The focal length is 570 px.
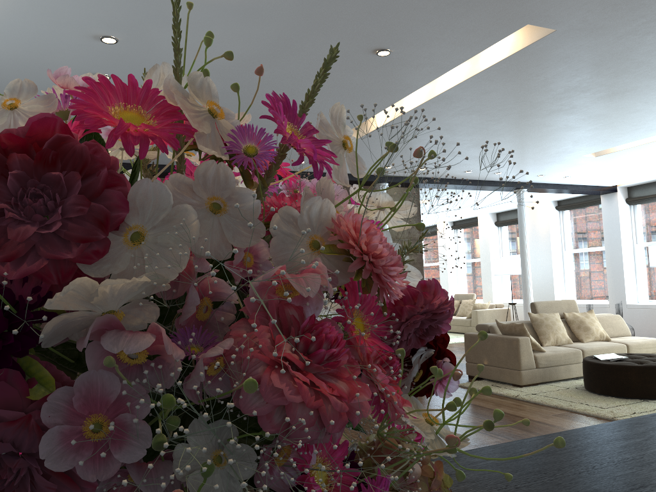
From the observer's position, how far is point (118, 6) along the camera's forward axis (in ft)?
11.2

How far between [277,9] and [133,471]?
3597 millimetres

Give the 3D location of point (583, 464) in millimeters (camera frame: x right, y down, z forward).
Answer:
(450, 384, 998)

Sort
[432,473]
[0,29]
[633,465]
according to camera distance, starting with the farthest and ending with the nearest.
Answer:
1. [0,29]
2. [633,465]
3. [432,473]

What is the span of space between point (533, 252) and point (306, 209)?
13770mm

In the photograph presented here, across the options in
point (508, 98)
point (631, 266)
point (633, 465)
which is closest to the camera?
point (633, 465)

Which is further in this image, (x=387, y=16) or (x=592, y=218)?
(x=592, y=218)

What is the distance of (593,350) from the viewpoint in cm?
700

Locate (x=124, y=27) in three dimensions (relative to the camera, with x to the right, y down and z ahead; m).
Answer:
(-1.31, -1.41, 3.67)

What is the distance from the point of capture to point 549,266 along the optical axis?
12.9m

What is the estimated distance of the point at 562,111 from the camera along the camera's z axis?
5.96 meters

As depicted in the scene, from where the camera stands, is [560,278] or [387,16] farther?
[560,278]

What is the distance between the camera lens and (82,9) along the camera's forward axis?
342 cm

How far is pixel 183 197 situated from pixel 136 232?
0.05m

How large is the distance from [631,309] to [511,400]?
6447 mm

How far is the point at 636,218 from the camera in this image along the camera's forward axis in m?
11.3

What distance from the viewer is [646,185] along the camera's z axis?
36.1 ft

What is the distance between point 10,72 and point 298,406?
192 inches

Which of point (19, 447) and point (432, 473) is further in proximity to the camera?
point (432, 473)

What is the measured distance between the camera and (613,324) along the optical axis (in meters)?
8.00

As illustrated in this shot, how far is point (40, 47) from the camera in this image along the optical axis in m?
3.90

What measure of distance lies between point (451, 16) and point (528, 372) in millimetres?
4361

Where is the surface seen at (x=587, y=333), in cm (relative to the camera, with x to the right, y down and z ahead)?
(341, 115, 748)
